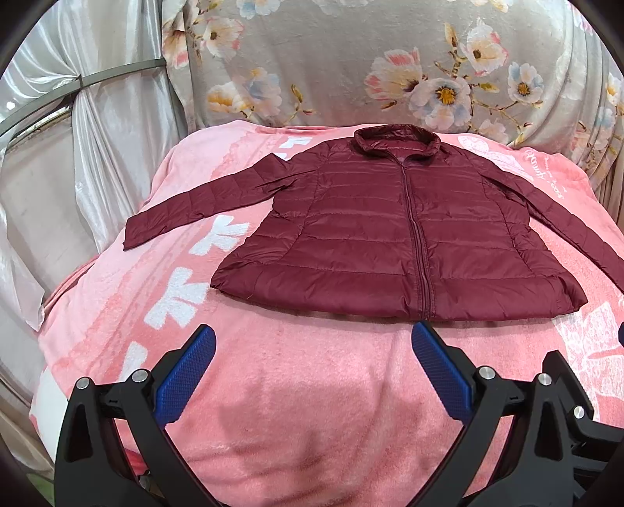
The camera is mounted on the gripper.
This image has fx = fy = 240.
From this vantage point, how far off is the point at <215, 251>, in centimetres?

38.8 cm

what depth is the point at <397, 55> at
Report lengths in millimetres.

466 mm

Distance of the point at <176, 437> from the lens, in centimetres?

16.9 cm

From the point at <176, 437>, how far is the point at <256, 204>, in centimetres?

43.8 cm

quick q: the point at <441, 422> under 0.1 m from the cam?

No

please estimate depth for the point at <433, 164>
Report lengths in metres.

0.486 m

